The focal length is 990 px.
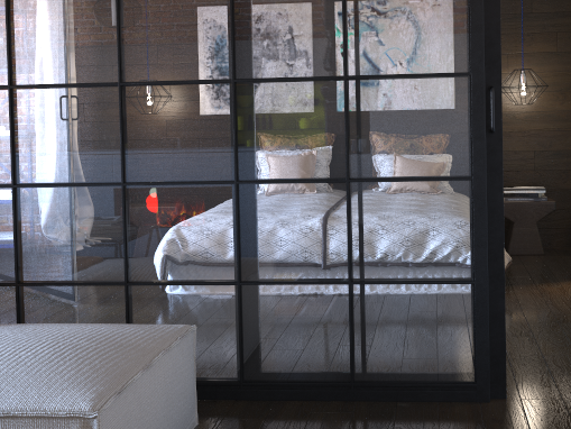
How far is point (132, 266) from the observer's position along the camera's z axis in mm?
3790

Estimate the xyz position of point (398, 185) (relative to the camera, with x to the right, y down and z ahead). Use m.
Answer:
(0.41, -0.10, 3.61)

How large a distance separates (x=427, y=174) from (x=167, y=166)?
97cm

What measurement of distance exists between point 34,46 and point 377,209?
1.43 metres

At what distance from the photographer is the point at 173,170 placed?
12.2 ft

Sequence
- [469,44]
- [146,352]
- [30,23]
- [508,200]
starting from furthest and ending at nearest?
1. [508,200]
2. [30,23]
3. [469,44]
4. [146,352]

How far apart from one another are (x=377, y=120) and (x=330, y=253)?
52 centimetres

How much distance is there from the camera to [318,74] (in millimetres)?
3616

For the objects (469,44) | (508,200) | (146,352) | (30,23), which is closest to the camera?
(146,352)

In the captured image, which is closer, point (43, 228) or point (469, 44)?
point (469, 44)

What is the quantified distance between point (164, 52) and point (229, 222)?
26.7 inches

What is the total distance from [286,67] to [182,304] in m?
0.97

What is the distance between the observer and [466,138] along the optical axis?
11.7ft

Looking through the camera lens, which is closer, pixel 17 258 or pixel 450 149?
pixel 450 149

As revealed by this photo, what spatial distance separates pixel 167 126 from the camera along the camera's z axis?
3.72 m

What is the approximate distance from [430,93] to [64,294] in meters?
1.57

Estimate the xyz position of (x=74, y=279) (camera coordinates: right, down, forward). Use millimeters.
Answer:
(-799, 243, 3830)

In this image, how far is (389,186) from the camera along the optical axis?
11.9 feet

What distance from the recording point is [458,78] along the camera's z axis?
140 inches

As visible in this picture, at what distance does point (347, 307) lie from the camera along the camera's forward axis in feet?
12.1

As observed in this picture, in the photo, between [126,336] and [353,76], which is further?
[353,76]

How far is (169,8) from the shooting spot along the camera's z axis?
3.67m

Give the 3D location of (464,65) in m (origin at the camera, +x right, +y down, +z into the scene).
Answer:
(0.65, -0.53, 3.53)
